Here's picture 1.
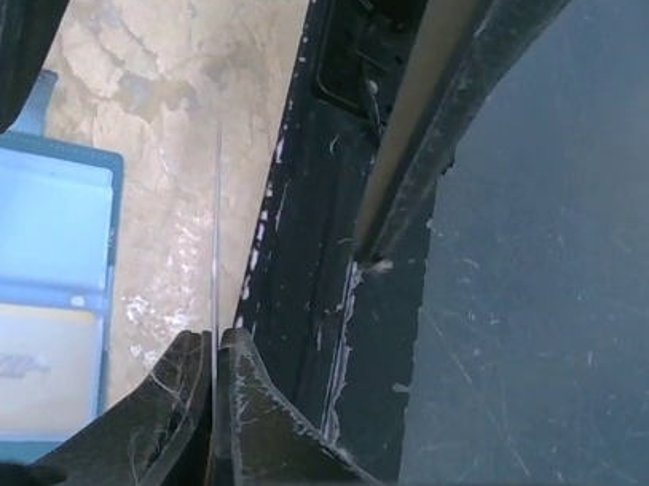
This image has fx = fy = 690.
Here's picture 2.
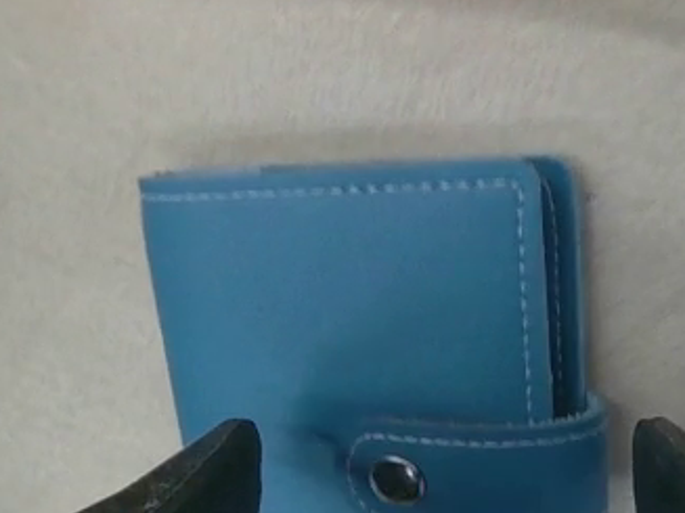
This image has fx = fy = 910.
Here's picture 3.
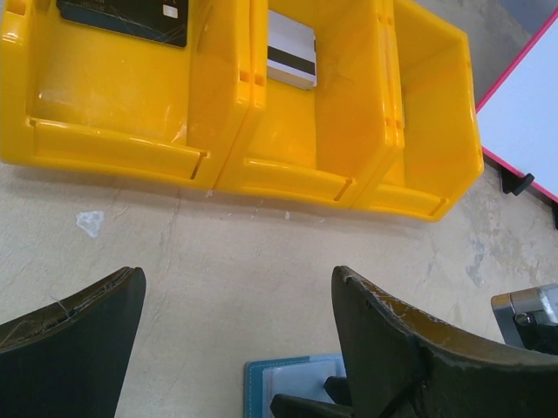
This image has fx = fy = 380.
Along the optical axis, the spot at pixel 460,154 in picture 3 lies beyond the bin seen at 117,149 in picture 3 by 14.9 cm.
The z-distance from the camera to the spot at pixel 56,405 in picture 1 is 29.3 cm.
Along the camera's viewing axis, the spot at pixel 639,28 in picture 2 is 14.1 cm out.
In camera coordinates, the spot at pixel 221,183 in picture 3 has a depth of 24.2 cm.
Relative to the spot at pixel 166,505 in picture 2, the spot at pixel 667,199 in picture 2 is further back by 4.2 cm.
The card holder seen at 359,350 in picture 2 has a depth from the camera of 15.6 cm.
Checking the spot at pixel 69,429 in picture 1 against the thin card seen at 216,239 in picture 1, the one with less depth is the spot at pixel 69,429 in picture 1.
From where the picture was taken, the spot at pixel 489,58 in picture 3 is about 56.3 cm away.
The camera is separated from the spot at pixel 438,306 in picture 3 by 40.2 cm.
